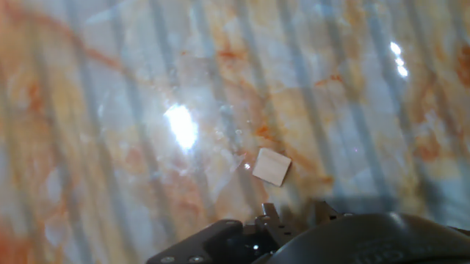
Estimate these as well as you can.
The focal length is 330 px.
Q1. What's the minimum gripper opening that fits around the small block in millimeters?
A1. 31 mm

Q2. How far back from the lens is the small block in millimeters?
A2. 323 mm

